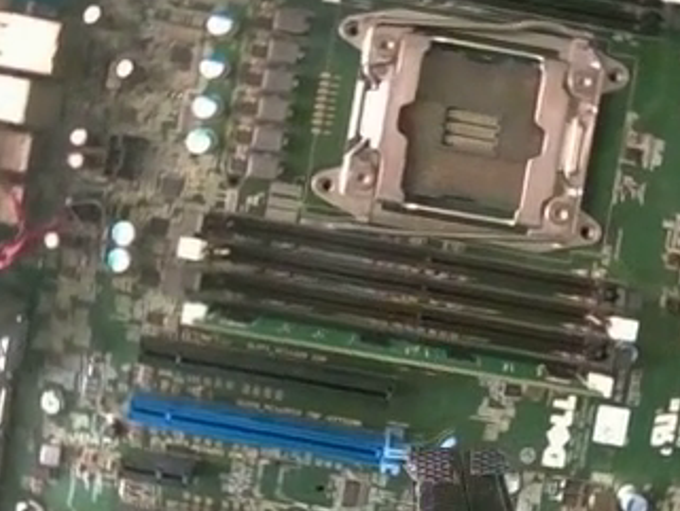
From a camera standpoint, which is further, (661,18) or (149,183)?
(149,183)

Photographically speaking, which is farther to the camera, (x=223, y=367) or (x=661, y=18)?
(x=223, y=367)

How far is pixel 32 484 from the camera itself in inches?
12.61

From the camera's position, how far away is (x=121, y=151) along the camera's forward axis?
293 millimetres

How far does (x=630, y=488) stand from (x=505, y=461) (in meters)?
0.05

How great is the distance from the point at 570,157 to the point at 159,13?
0.508 ft

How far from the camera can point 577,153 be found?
28.5cm

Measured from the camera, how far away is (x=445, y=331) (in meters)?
0.30

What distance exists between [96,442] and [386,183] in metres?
0.14

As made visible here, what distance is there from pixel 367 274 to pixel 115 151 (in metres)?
0.10

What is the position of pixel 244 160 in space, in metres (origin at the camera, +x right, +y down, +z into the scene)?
(-0.034, -0.034, 0.300)

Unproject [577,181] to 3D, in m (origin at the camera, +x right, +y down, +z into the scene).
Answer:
(0.083, -0.026, 0.286)

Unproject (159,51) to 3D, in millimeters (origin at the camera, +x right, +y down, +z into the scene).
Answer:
(-64, -73, 299)

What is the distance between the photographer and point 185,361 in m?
0.30

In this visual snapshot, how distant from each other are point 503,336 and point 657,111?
0.320 ft

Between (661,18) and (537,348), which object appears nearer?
(661,18)

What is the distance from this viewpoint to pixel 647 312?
294mm

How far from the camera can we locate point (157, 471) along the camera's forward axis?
305mm

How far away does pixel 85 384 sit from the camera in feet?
1.03

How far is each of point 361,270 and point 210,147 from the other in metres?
0.07

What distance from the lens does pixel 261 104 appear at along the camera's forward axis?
291 millimetres
